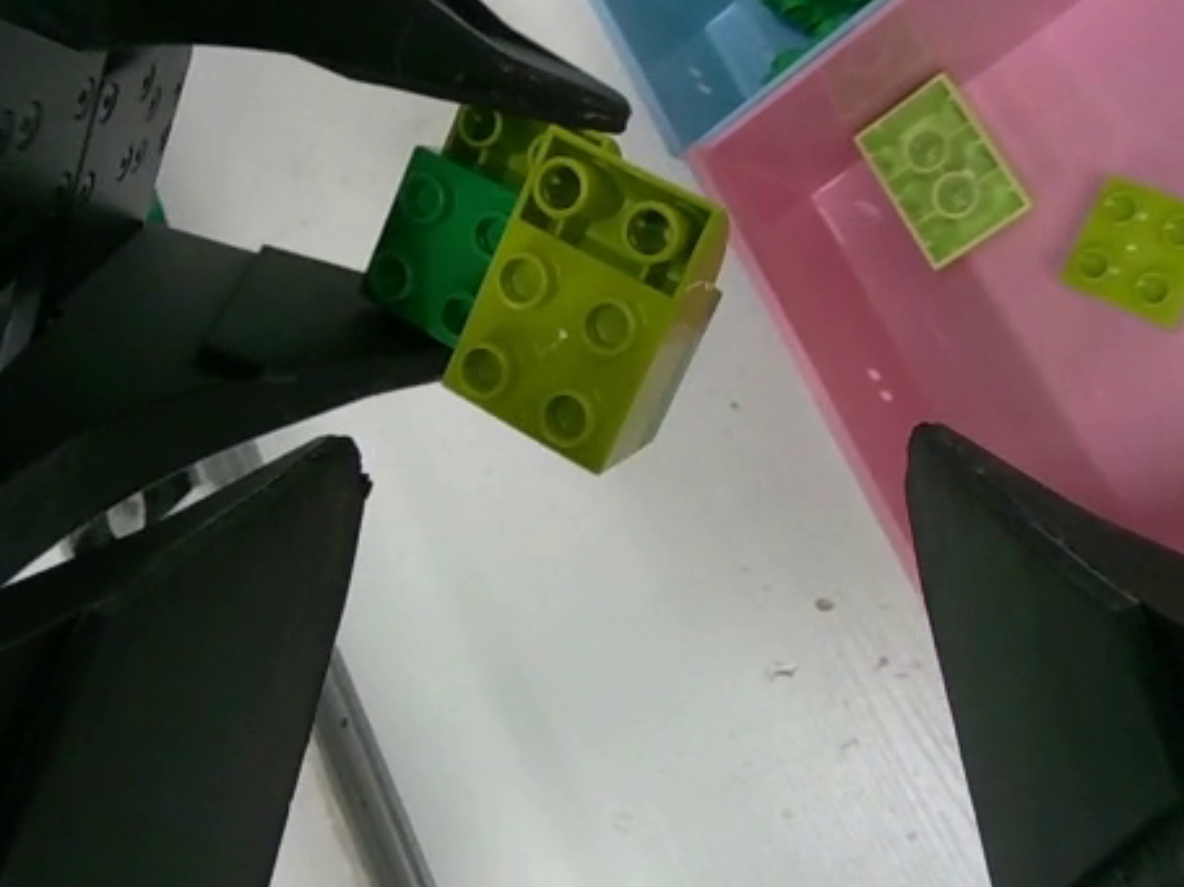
If you ran np.flipud on the photo, which side would the green brick at (956, 193) appear on, left or right?
Right
If the green brick at (956, 193) were put where the yellow-green lego at (597, 297) is and the yellow-green lego at (597, 297) where the green brick at (956, 193) is, would the yellow-green lego at (597, 297) be moving away from the camera?
Yes
If a finger tracing straight across the picture must touch the green brick at (956, 193) before the yellow-green lego at (597, 297), does it start from the right or left?
Right
